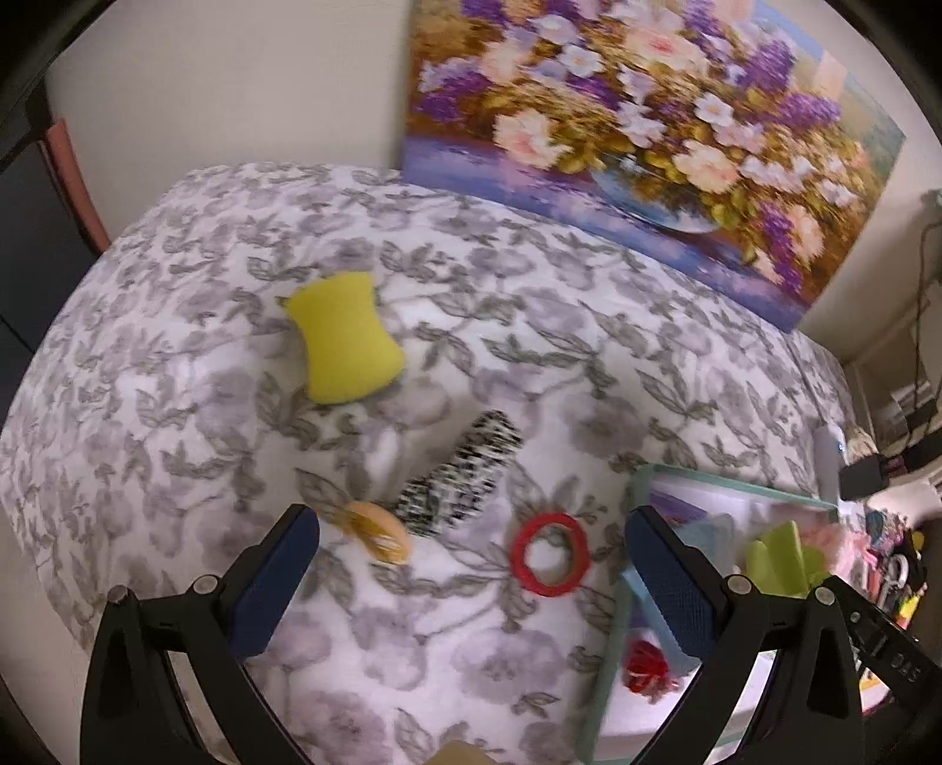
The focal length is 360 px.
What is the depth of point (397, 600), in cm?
21.0
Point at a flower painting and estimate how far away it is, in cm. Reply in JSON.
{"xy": [698, 133], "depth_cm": 24.5}
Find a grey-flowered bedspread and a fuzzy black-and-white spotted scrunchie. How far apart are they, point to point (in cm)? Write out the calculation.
Grey-flowered bedspread: at (162, 431), depth ~ 23.6 cm
Fuzzy black-and-white spotted scrunchie: at (453, 492), depth ~ 19.8 cm
Offset in the image plane ~ 26.7 cm
Depth offset = 23.6 - 19.8 = 3.8 cm
Distance = sqrt(offset in the image plane**2 + depth offset**2) = sqrt(26.7**2 + 3.8**2) = 27.0 cm
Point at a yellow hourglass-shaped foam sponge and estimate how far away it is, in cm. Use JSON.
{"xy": [354, 357], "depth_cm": 25.0}
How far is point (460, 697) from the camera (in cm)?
18.2
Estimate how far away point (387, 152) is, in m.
0.428
